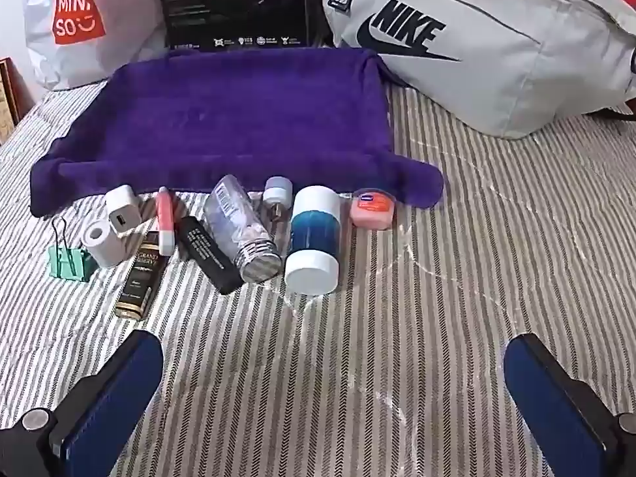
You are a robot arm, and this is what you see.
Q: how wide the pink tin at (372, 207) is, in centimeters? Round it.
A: I'd estimate 3 centimeters.
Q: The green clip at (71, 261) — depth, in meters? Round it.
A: About 0.28 meters from the camera.
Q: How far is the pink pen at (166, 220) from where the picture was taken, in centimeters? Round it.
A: Estimated at 30 centimeters.
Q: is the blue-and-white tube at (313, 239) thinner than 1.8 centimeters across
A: No.
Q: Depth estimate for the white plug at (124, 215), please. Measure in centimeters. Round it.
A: About 31 centimeters from the camera.
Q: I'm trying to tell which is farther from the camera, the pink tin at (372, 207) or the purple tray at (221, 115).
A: Farther: the purple tray
